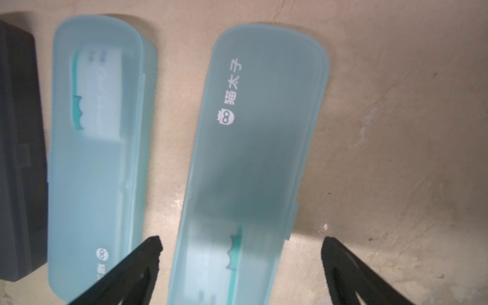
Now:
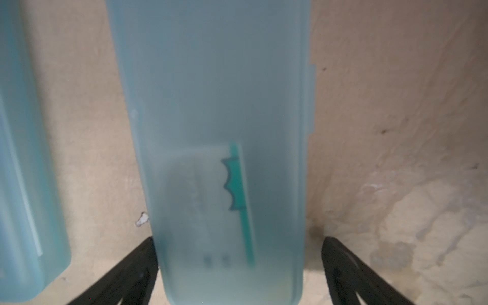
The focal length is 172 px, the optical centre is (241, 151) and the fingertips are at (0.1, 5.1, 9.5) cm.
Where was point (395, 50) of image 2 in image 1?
[377, 189]
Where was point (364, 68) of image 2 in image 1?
[356, 197]
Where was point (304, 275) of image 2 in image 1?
out of view
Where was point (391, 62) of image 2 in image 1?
[374, 196]
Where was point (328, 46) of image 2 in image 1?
[332, 180]
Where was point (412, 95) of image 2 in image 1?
[390, 219]
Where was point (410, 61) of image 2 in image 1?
[388, 197]
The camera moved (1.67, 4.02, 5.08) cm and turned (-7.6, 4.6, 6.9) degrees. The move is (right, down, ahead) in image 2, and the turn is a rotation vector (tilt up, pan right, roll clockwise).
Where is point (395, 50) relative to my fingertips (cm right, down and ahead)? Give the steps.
In image 1: (377, 189)
Lens distortion: small, but non-square pixels can throw off triangulation
Estimated depth: about 7.7 cm
Right of the camera: about 7.0 cm
Down from the camera: about -4.3 cm
From the fingertips = (right, down, depth) - fingertips = (7.0, -4.3, 7.7) - (0.1, 5.1, 9.5) = (6.9, -9.4, -1.8) cm
Between the fingers? no
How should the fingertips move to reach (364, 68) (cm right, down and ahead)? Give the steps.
In image 1: (356, 197)
Lens distortion: small, but non-square pixels can throw off triangulation
Estimated depth: about 8.0 cm
Right of the camera: about 5.7 cm
Down from the camera: about -3.6 cm
From the fingertips = (right, down, depth) - fingertips = (5.7, -3.6, 8.0) - (0.1, 5.1, 9.5) = (5.6, -8.7, -1.5) cm
Between the fingers? no
